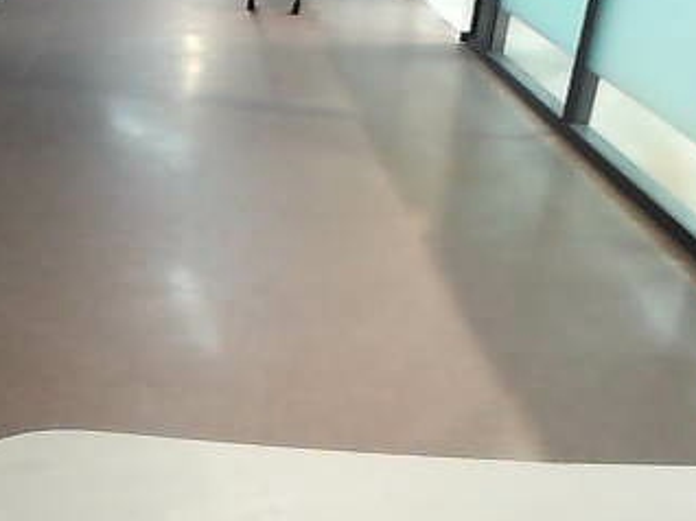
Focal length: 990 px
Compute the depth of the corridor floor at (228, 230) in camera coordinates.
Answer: 8.2 feet
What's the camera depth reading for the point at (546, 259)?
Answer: 8.4 feet
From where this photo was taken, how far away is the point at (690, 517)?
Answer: 1.3 feet
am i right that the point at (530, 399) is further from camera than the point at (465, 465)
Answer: Yes
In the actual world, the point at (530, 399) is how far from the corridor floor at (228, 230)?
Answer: 3.1 feet
